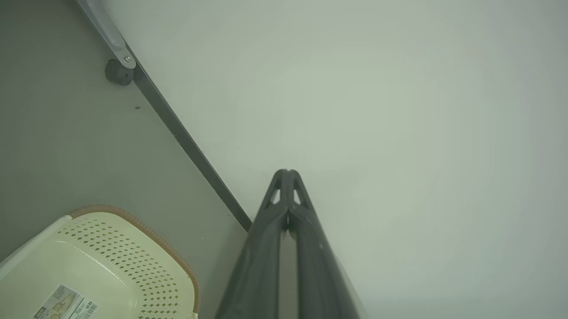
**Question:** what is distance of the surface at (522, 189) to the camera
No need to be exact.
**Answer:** 61 cm.

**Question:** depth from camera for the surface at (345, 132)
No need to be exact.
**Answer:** 61 cm.

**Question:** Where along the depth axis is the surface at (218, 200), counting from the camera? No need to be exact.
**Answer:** 80 cm.

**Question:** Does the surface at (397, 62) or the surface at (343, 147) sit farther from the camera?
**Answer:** The surface at (343, 147).

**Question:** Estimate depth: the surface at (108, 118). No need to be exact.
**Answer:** 51 cm.

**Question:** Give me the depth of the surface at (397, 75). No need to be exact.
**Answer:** 51 cm.

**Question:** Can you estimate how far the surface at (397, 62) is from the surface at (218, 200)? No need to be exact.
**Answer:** 70 cm.

